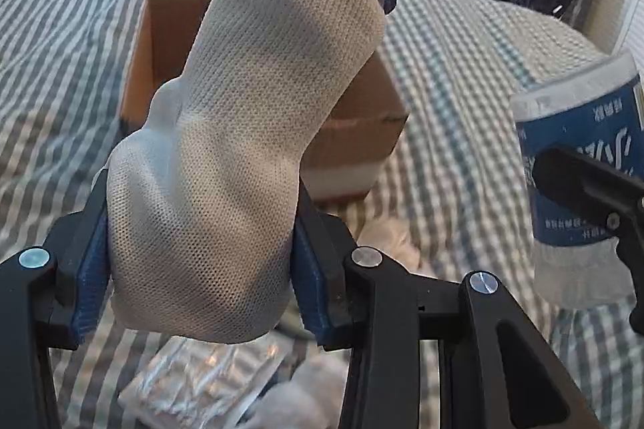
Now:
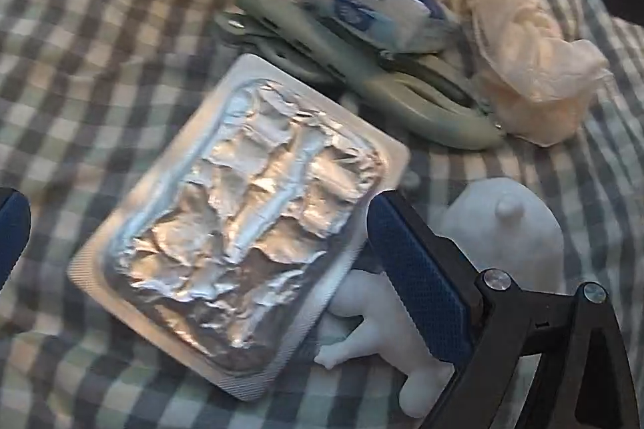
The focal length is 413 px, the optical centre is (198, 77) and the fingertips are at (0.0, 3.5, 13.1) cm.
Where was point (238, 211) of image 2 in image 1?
[198, 373]
